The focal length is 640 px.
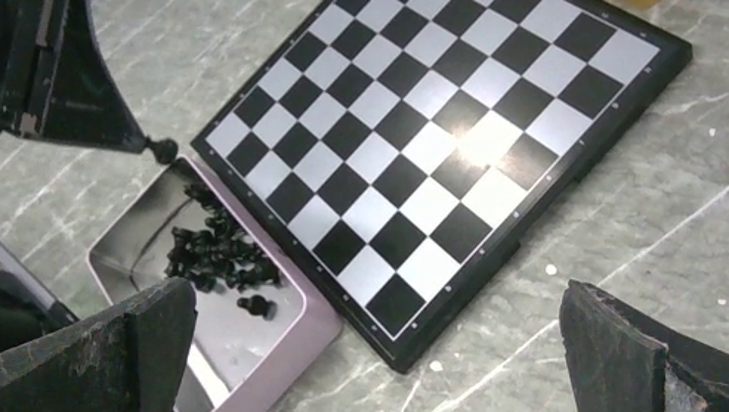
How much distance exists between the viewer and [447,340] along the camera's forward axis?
16.07 inches

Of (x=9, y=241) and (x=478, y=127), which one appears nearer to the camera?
(x=478, y=127)

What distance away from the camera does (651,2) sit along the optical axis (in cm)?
43.3

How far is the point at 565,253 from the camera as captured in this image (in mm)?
397

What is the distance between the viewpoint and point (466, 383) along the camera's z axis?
392 mm

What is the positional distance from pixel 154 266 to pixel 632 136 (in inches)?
15.11

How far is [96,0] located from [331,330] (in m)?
0.528

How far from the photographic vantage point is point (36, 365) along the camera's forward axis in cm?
9.3

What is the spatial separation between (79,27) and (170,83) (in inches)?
10.86

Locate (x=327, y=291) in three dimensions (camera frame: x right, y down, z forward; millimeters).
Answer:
(-25, 59, 444)

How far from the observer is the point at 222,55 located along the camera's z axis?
2.017 feet

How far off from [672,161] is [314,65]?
28.8 cm

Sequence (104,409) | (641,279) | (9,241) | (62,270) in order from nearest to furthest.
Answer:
(104,409) < (641,279) < (62,270) < (9,241)

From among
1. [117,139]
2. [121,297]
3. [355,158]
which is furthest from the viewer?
[121,297]

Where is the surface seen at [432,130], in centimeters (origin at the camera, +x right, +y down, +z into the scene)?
(4.9, -5.3, 45.6)

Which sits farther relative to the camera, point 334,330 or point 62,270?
point 62,270

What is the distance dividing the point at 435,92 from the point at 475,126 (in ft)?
0.150

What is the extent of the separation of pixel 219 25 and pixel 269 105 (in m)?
0.148

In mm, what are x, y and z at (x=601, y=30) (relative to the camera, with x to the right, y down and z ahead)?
(161, -120, 429)

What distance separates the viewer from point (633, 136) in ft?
1.334

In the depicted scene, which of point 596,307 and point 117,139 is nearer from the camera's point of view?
point 596,307

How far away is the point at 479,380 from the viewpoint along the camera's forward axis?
15.32 inches

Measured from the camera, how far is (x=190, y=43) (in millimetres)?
644
